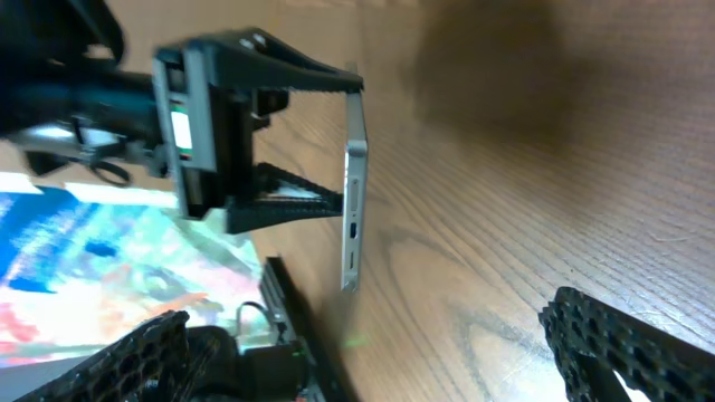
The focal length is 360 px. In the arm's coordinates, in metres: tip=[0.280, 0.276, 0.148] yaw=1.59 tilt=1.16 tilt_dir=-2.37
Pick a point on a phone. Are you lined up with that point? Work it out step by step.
Phone: at (355, 150)
Where the gripper would land, going straight down: (626, 323)
Gap right in the image ≈ -0.033 m
Gap up in the image ≈ 0.071 m
Image right, in the arm's axes = (cos(yaw), sin(yaw)) = (cos(1.59), sin(1.59)) = (-0.019, 1.000)
Image up, in the arm's axes = (-sin(yaw), cos(yaw)) = (-1.000, -0.019)
Move = gap right × image right + gap up × image up = -0.033 × (-0.019, 1.000) + 0.071 × (-1.000, -0.019) = (-0.070, -0.034) m
Goal = tip + move = (0.280, 0.276) + (-0.070, -0.034) = (0.210, 0.242) m
Length of the move = √((-0.070)² + (-0.034)²) = 0.078 m
Lined up (within 0.02 m)? 0.078 ≥ 0.02, so no
